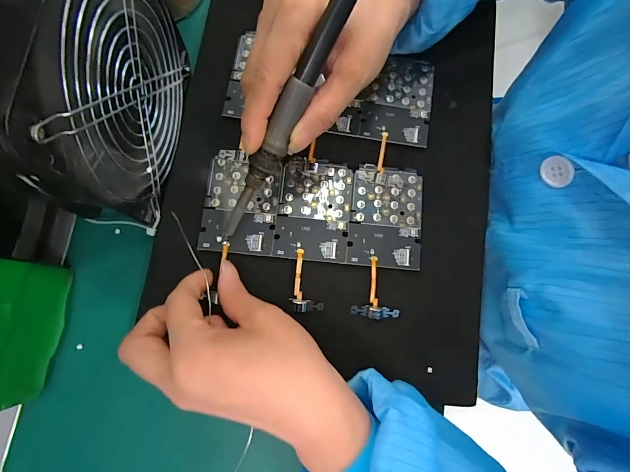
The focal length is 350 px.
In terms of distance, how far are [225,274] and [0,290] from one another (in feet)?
0.412

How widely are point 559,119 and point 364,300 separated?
173 mm

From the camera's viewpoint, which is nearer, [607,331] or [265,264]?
[607,331]

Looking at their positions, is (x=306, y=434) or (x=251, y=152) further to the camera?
(x=251, y=152)

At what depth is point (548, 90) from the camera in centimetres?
23.1

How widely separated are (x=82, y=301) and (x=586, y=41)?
379 millimetres

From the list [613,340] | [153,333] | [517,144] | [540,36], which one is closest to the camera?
[613,340]

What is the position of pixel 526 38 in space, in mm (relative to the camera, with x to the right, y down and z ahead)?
(331, -309, 545)

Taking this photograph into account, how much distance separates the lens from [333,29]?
188 mm

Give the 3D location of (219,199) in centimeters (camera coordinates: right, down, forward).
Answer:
(-7.3, -2.8, 26.8)

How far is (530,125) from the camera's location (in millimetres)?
239

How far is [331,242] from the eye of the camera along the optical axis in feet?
0.870

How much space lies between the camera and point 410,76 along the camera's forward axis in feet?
0.962

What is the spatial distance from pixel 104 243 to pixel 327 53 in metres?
0.212

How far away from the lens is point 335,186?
27.3cm

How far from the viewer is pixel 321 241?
0.869ft

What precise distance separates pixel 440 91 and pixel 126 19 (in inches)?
9.30

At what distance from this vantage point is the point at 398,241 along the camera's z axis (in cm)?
26.7

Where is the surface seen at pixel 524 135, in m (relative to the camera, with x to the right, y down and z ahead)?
(0.146, -0.070, 0.242)

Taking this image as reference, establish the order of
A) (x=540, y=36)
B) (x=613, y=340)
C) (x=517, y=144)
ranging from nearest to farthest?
1. (x=613, y=340)
2. (x=517, y=144)
3. (x=540, y=36)

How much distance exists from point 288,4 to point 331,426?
0.733 ft

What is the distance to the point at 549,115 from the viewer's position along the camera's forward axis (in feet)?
0.743
